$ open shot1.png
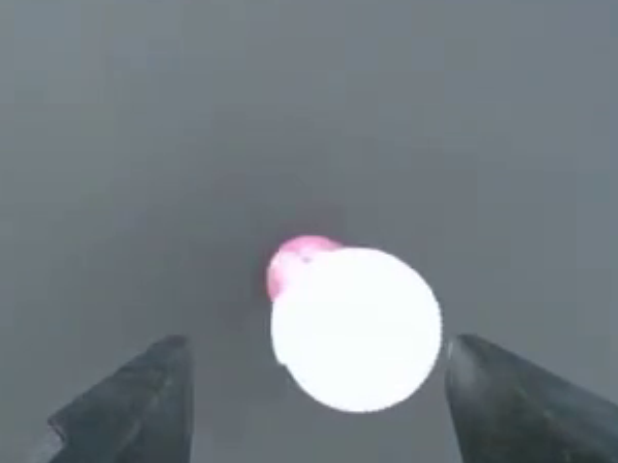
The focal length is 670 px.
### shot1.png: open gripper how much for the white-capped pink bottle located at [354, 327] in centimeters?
2.5 cm

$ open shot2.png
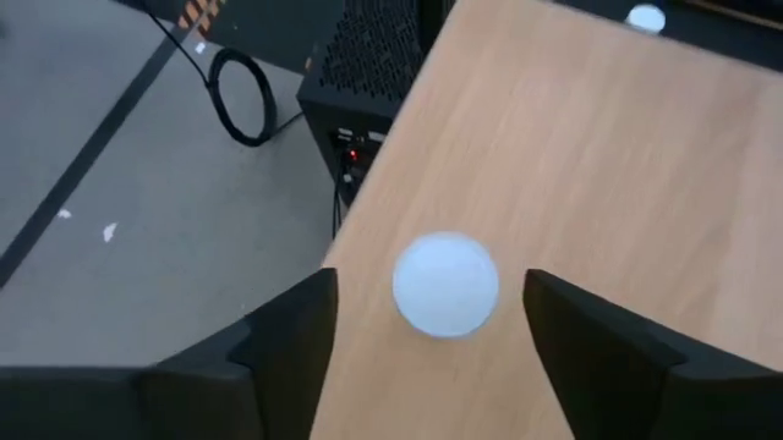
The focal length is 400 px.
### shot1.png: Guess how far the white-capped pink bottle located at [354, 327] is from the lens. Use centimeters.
9.5 cm

